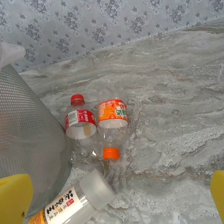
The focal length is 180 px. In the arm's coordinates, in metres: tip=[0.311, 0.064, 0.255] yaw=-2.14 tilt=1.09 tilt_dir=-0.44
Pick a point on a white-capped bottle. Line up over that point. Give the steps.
White-capped bottle: pixel (76, 202)
Going straight down, the gripper lands at: (159, 223)
Gap right in the picture: about -0.116 m
Gap up in the picture: about 0.027 m
Picture right, in the arm's axes = (cos(yaw), sin(yaw)) = (cos(-2.14), sin(-2.14)) = (-0.539, -0.842)
Picture up, in the arm's axes = (-sin(yaw), cos(yaw)) = (0.842, -0.539)
Move = gap right * picture right + gap up * picture up = -0.116 * (-0.539, -0.842) + 0.027 * (0.842, -0.539) = (0.085, 0.083) m
New position = tip + move = (0.311, 0.064) + (0.085, 0.083) = (0.396, 0.147) m
Distance to move = sqrt(0.085^2 + 0.083^2) = 0.119 m
Lined up to begin with (within 0.02 m)? 0.119 >= 0.02, so no
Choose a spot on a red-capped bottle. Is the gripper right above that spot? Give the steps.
Red-capped bottle: pixel (81, 125)
Going straight down, the gripper lands at: (159, 223)
Gap right in the picture: about -0.123 m
Gap up in the picture: about 0.165 m
Picture right, in the arm's axes = (cos(yaw), sin(yaw)) = (cos(-2.14), sin(-2.14)) = (-0.539, -0.842)
Picture up, in the arm's axes = (-sin(yaw), cos(yaw)) = (0.842, -0.539)
Move = gap right * picture right + gap up * picture up = -0.123 * (-0.539, -0.842) + 0.165 * (0.842, -0.539) = (0.205, 0.015) m
New position = tip + move = (0.311, 0.064) + (0.205, 0.015) = (0.516, 0.079) m
Distance to move = sqrt(0.205^2 + 0.015^2) = 0.206 m
Lined up (within 0.02 m)? 0.206 >= 0.02, so no
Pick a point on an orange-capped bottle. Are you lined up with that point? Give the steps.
Orange-capped bottle: pixel (112, 122)
Going straight down, the gripper lands at: (159, 223)
Gap right in the picture: about -0.062 m
Gap up in the picture: about 0.164 m
Picture right, in the arm's axes = (cos(yaw), sin(yaw)) = (cos(-2.14), sin(-2.14)) = (-0.539, -0.842)
Picture up, in the arm's axes = (-sin(yaw), cos(yaw)) = (0.842, -0.539)
Move = gap right * picture right + gap up * picture up = -0.062 * (-0.539, -0.842) + 0.164 * (0.842, -0.539) = (0.172, -0.036) m
New position = tip + move = (0.311, 0.064) + (0.172, -0.036) = (0.483, 0.028) m
Distance to move = sqrt(0.172^2 + (-0.036)^2) = 0.176 m
Lined up (within 0.02 m)? 0.176 >= 0.02, so no
